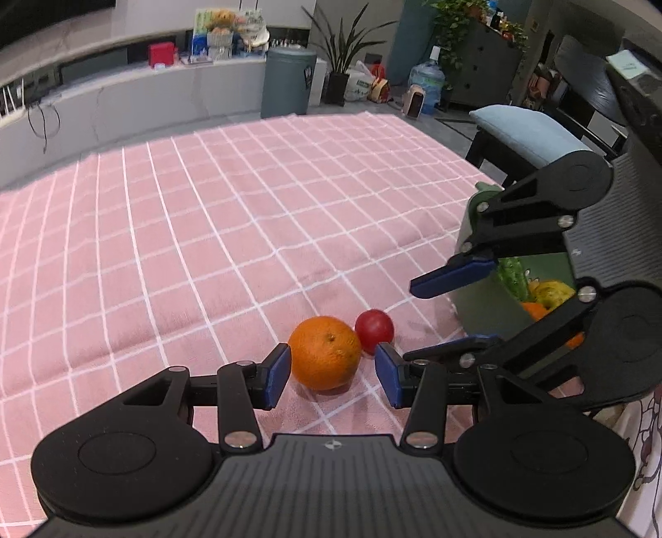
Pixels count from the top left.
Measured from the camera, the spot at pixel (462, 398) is 0.096 m away.
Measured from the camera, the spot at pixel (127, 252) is 0.235 m away.
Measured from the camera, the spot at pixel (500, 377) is 0.090 m away.
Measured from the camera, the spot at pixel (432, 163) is 0.473 m away.
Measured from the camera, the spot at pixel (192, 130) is 1.283 m away.
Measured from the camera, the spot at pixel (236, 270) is 0.247 m away.
